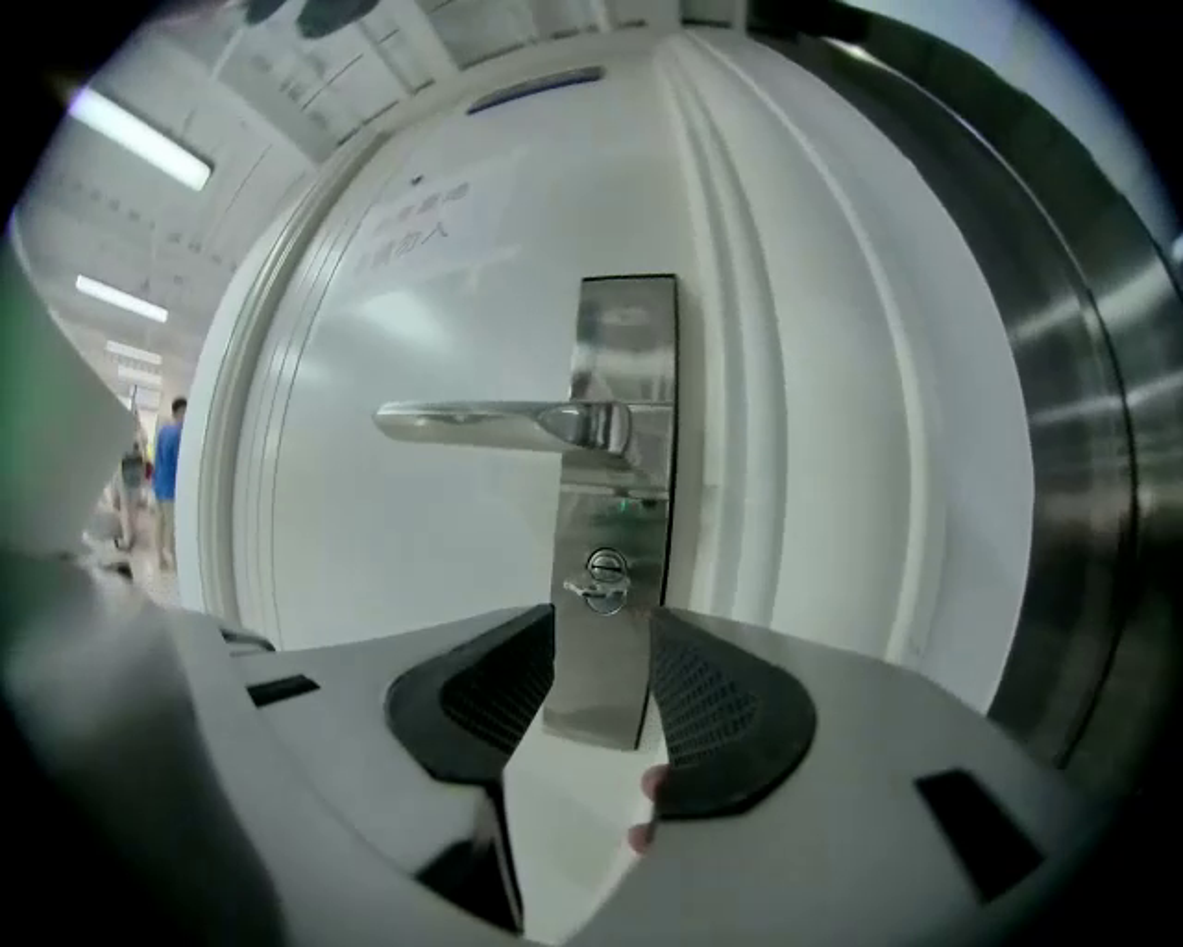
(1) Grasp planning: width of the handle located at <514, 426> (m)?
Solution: Approx. 0.020 m
